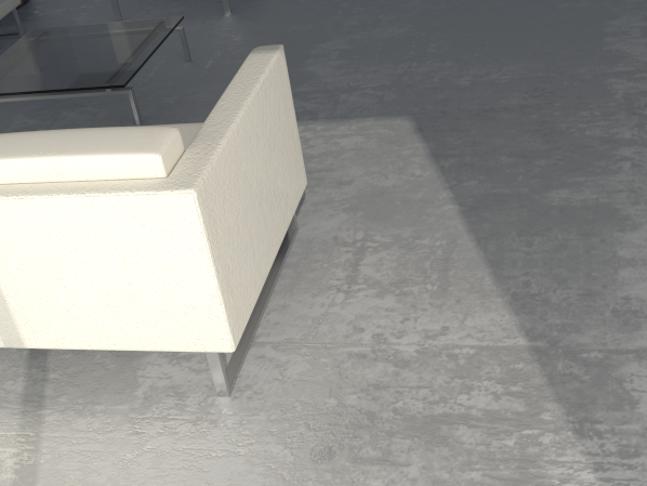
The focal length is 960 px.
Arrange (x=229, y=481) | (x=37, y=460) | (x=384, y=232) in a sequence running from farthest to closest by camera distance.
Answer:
(x=384, y=232) > (x=37, y=460) > (x=229, y=481)

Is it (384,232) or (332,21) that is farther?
(332,21)

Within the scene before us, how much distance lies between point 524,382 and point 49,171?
1184mm

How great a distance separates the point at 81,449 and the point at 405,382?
2.60ft

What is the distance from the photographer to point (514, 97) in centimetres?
351

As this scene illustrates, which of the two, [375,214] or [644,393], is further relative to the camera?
[375,214]

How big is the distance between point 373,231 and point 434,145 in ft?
1.79

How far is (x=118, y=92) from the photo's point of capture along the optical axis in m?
3.76

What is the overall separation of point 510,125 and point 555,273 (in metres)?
0.90

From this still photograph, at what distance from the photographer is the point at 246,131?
91.7 inches

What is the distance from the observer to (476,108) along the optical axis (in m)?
3.48

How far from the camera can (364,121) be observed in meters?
3.54

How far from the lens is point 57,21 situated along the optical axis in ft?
17.0

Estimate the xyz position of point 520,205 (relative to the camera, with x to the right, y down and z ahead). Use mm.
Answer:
(584, -111, 2890)

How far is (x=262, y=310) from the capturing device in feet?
8.53

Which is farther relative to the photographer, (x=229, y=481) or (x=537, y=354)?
(x=537, y=354)

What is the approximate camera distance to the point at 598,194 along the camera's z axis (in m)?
2.88

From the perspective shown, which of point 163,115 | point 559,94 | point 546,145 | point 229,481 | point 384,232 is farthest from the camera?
point 163,115

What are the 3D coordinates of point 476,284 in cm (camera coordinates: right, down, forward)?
(41, 11, 258)

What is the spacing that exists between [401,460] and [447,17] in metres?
2.67

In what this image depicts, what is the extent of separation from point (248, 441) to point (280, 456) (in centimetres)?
10

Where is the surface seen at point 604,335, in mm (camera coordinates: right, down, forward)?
(674, 222, 2333)

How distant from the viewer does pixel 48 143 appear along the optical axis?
7.08 ft
